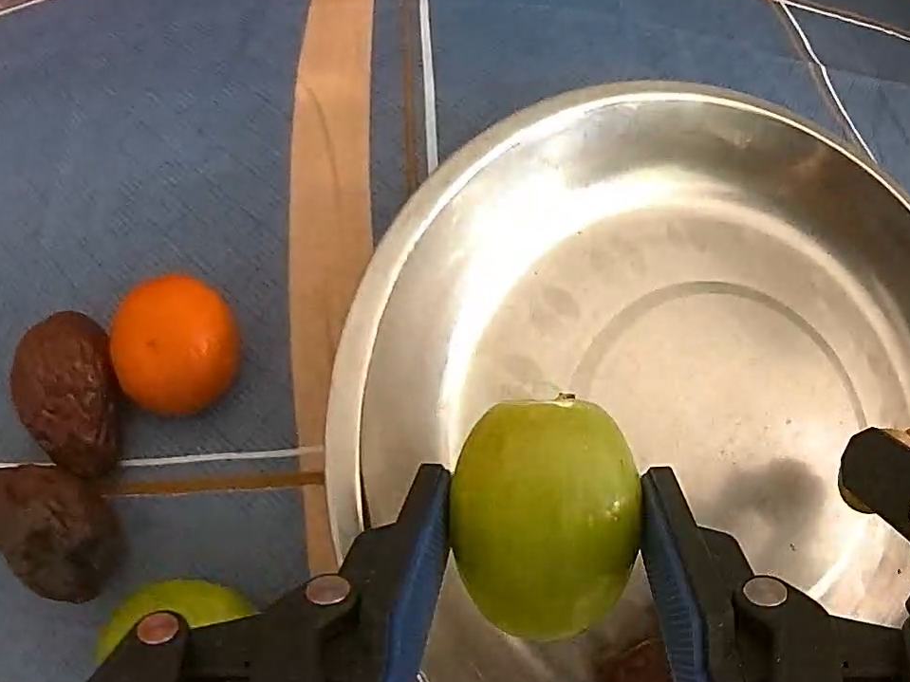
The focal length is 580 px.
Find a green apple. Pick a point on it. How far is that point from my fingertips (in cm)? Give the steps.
Where the fingertips would meet: pixel (536, 477), depth ≈ 13.1 cm
Green apple: pixel (547, 516), depth ≈ 9.7 cm
Forward = object depth - fingertip depth = 9.7 - 13.1 = -3.4 cm
Right of the fingertips ≈ 0.2 cm
Down from the fingertips ≈ -0.2 cm
Straight-line distance = √(forward² + right² + down²) = √((-3.4)² + 0.2² + (-0.2)²) = 3.4 cm
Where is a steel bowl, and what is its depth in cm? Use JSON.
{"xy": [386, 267], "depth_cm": 13.3}
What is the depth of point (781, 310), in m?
0.192
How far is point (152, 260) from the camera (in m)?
0.147
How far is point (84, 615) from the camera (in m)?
0.109
